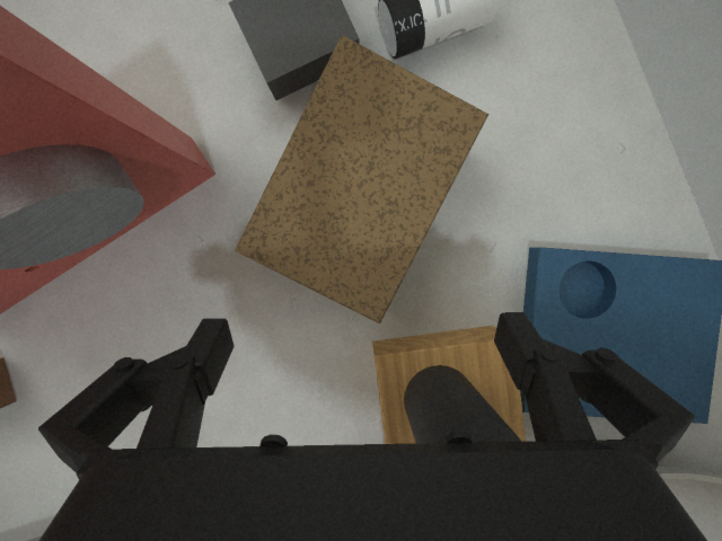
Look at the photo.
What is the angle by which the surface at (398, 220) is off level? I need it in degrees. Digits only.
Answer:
0
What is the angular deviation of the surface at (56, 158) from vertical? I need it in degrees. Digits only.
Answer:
40
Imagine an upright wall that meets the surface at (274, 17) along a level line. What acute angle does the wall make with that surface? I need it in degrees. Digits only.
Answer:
90
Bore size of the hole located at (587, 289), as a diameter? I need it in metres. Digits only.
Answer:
0.029
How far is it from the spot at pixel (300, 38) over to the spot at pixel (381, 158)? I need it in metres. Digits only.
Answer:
0.073
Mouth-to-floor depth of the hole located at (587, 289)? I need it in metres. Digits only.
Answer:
0.009
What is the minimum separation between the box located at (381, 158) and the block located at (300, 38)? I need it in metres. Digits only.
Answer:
0.007
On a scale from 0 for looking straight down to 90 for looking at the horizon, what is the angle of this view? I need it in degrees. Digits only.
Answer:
3
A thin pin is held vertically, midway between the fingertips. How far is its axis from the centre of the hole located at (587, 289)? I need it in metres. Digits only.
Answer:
0.116
